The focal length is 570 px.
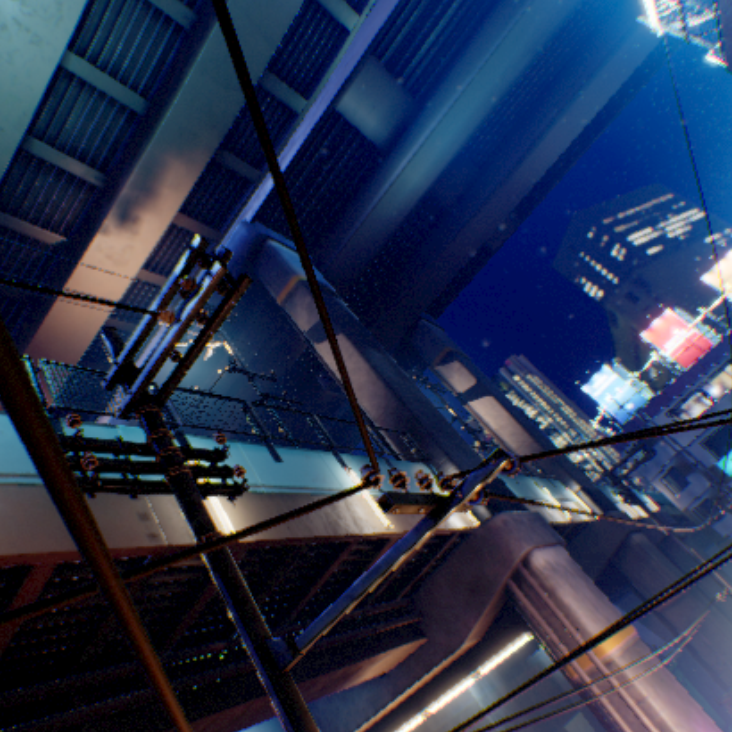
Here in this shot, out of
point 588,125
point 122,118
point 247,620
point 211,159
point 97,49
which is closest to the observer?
point 247,620

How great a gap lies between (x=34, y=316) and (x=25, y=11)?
399 inches

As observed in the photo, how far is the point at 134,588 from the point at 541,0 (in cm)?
2699

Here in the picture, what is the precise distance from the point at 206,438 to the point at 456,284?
98.9ft

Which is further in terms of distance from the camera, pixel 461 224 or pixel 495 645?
pixel 461 224

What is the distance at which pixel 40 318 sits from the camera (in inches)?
792

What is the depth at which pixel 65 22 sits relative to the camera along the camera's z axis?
14828 millimetres

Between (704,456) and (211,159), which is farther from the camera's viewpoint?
(704,456)

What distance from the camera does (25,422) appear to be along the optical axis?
64 centimetres

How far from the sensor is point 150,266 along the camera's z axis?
23.0 metres

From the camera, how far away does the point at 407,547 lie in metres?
3.51

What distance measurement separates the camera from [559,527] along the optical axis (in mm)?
25391

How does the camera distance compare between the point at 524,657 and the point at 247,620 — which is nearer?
the point at 247,620

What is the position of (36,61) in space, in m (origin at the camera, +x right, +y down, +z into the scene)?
(-8.79, -8.03, 14.97)

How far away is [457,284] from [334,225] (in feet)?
43.7

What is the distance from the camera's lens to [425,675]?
1743cm

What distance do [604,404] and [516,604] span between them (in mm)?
35000

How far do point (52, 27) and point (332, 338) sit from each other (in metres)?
16.9

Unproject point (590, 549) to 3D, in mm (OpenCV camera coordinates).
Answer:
(10693, 8966, 28271)

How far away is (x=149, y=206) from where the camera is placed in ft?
63.8

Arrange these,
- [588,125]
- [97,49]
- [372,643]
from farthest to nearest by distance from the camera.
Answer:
[588,125], [97,49], [372,643]

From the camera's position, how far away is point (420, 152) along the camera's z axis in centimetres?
2690

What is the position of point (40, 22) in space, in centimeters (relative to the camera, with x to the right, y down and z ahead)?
(-838, -874, 1451)
